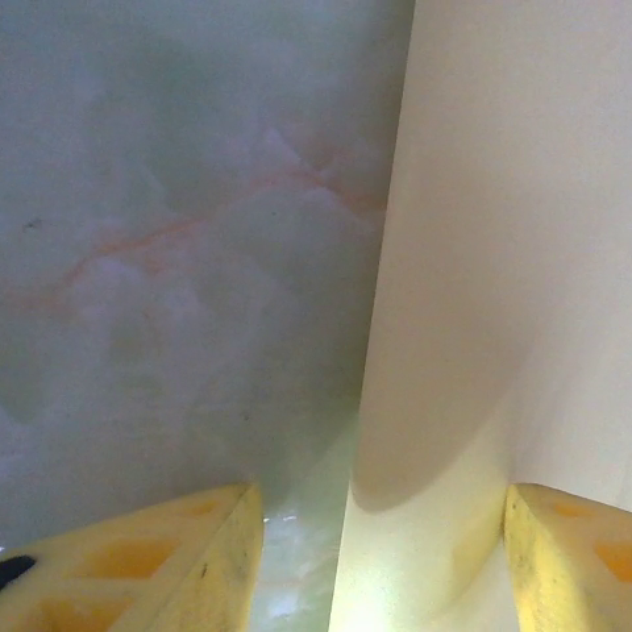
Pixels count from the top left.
To line the gripper up with the sheet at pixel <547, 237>, it needs to move 34 millimeters right.
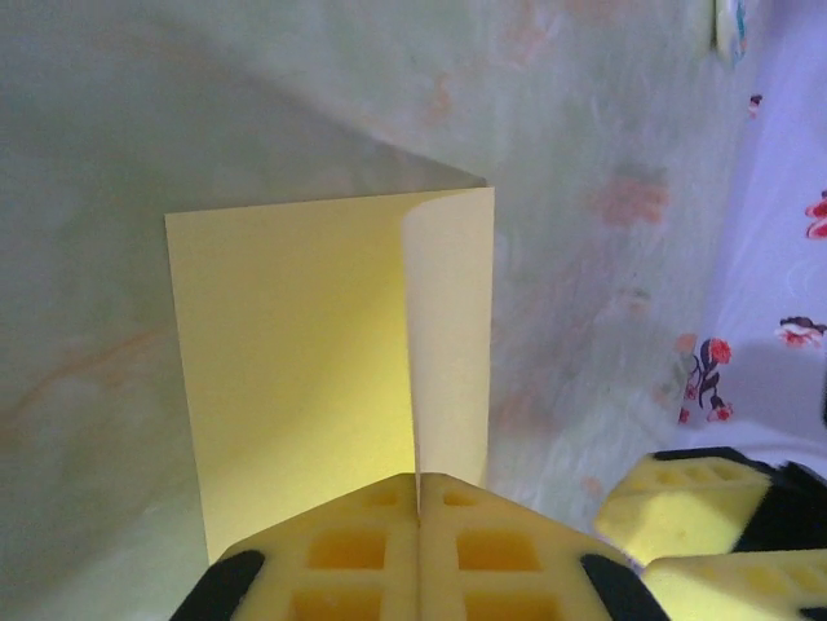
To line the gripper up with the paper at pixel <297, 362>, it needs to move 26 millimeters left.
